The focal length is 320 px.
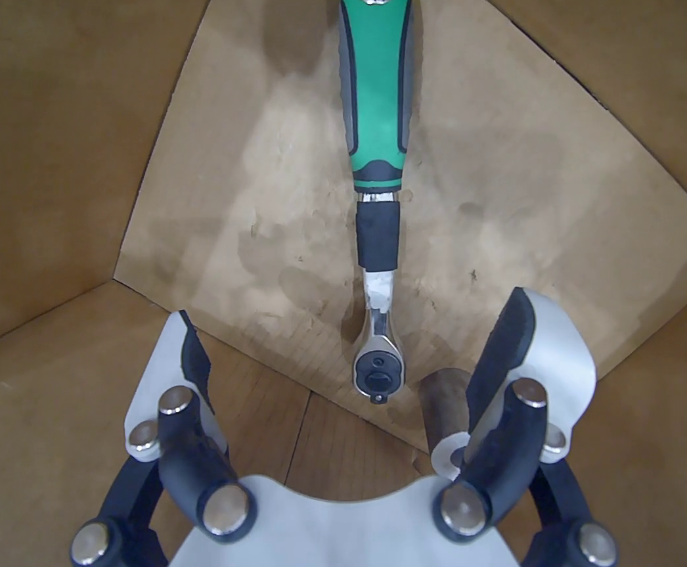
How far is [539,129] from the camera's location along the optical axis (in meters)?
0.14

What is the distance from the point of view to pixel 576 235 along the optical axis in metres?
0.16

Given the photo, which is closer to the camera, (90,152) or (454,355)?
(90,152)

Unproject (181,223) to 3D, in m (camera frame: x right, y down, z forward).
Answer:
(-0.092, -0.033, 0.182)

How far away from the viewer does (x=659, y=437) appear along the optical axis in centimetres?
13.8

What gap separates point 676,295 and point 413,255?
162 millimetres

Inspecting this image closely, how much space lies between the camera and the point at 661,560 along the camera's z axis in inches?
4.27

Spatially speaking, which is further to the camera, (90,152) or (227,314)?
(227,314)

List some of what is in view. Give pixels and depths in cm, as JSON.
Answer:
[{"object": "small brown cylinder", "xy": [440, 412], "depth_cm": 17.8}, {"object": "ratchet wrench", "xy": [374, 96], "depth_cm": 12.1}]

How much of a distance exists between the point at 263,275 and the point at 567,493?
0.540 feet

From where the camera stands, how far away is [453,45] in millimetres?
134

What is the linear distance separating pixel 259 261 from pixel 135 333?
3.16 inches

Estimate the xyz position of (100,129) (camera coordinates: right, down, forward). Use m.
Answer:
(-0.104, -0.065, 0.134)

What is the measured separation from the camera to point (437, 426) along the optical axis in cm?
17.3

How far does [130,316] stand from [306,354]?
0.348ft

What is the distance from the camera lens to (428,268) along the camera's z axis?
177 mm

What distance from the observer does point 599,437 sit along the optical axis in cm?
17.0
